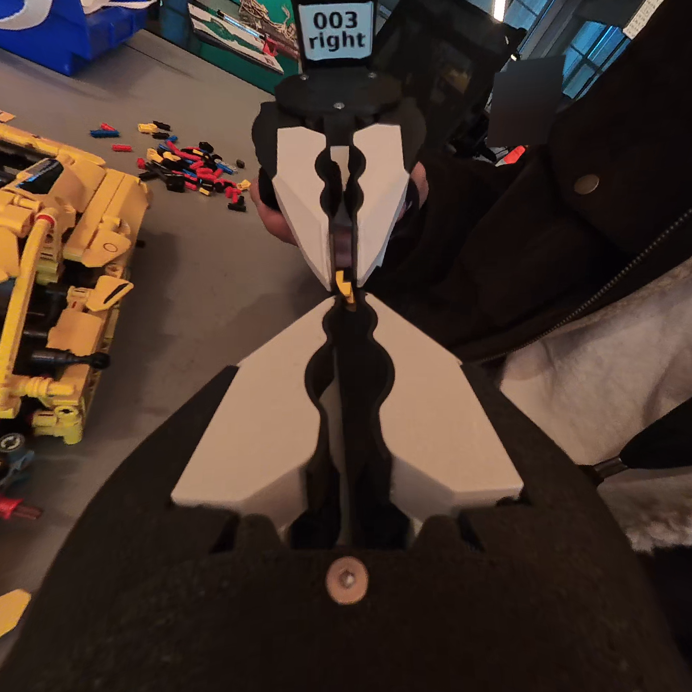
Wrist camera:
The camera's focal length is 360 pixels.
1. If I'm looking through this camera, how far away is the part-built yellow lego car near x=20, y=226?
0.144 m.
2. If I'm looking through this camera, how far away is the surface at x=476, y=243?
0.310 m.
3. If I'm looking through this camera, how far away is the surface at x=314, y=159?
0.168 m.
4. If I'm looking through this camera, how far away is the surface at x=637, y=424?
0.229 m.
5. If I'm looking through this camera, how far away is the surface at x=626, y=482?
0.207 m.
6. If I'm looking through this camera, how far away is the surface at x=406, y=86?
1.111 m.
